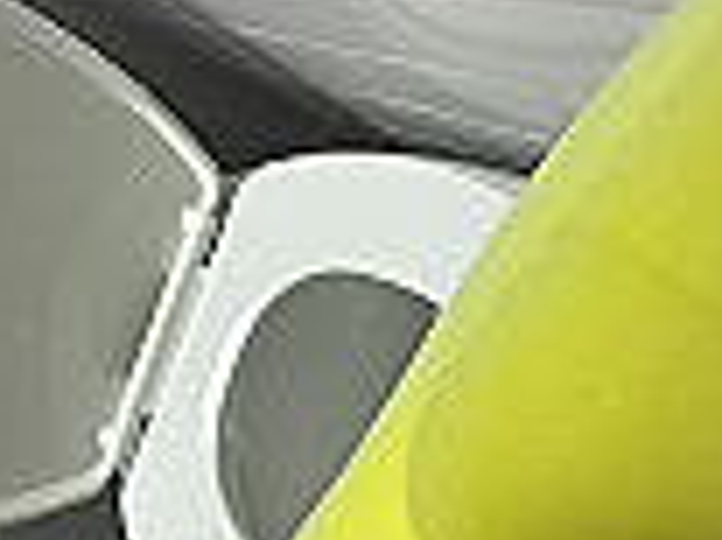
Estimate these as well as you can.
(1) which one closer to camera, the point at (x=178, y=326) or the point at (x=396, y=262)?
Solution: The point at (x=396, y=262) is the nearer one.
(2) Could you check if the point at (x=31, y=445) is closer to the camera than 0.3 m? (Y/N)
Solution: N
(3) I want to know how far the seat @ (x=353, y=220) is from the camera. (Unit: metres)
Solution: Close to 0.436 m.
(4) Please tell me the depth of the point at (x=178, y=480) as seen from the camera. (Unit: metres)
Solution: It's about 0.483 m away.
